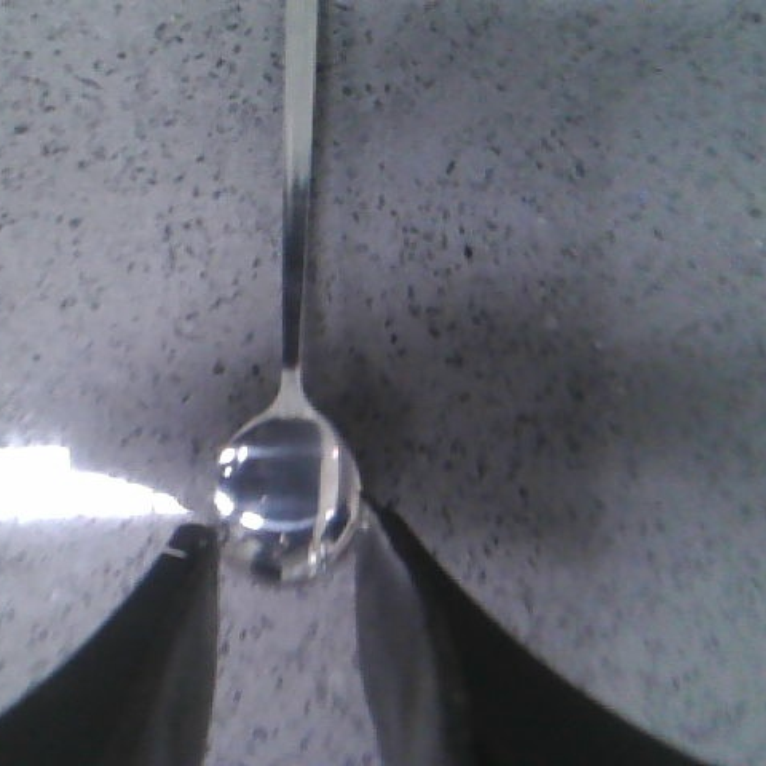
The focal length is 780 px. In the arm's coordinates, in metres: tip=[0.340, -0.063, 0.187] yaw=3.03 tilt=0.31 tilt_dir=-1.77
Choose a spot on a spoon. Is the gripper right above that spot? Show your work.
Spoon: pixel (288, 493)
Spot straight below the gripper: (285, 483)
Gap right in the picture ≈ 0.000 m
Gap up in the picture ≈ -0.002 m
Picture right, in the arm's axes = (cos(yaw), sin(yaw)) = (cos(3.03), sin(3.03)) = (-0.994, 0.111)
Picture up, in the arm's axes = (-sin(yaw), cos(yaw)) = (-0.111, -0.994)
Move = gap right * picture right + gap up * picture up = 0.000 * (-0.994, 0.111) + (-0.002) * (-0.111, -0.994) = (0.000, 0.002) m
New position = tip + move = (0.340, -0.063) + (0.000, 0.002) = (0.340, -0.061) m
Distance to move = sqrt(0.000^2 + 0.002^2) = 0.002 m
Lined up (within 0.02 m)? 0.002 < 0.02, so yes
